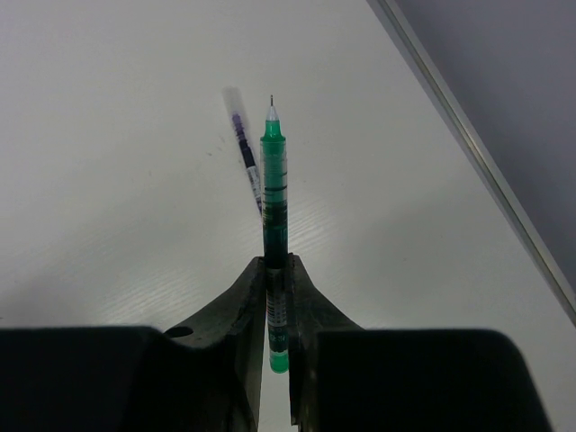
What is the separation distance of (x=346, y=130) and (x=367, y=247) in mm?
118

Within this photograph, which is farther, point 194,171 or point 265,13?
point 265,13

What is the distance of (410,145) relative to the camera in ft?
1.162

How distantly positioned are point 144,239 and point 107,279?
0.149ft

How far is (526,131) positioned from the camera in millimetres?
339

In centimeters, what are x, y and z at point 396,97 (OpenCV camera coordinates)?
(10.9, -12.4, 36.2)

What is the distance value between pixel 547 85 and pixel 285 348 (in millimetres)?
316

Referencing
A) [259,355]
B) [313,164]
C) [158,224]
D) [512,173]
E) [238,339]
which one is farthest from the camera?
[512,173]

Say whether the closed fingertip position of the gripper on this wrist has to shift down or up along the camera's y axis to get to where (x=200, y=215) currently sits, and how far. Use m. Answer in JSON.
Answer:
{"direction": "up", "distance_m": 0.022}

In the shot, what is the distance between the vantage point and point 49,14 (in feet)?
1.145

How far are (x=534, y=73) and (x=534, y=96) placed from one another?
2.1cm

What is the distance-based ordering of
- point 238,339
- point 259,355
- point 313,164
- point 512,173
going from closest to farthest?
1. point 238,339
2. point 259,355
3. point 313,164
4. point 512,173

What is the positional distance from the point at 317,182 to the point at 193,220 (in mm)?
120

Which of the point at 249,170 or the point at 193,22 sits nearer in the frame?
the point at 249,170

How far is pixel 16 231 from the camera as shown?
0.308 m

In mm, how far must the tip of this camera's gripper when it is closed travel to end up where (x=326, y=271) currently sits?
182

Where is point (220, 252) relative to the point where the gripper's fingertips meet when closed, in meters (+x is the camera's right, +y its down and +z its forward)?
(-0.057, 0.011, 0.171)

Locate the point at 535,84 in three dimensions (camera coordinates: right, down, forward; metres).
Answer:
(0.217, -0.118, 0.310)

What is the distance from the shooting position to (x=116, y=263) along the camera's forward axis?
311mm

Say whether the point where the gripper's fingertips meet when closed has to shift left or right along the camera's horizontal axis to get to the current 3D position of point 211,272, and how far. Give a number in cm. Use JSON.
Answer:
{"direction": "left", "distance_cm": 6.4}

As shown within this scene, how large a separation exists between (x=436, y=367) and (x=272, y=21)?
0.401 metres

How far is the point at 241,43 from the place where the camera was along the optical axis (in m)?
0.359

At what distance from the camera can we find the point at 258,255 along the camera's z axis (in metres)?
0.323

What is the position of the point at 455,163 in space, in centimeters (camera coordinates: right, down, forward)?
(16.6, -5.5, 35.5)

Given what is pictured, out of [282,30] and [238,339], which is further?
[282,30]

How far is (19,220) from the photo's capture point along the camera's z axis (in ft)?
1.018

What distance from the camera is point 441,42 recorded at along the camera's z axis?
37.5cm
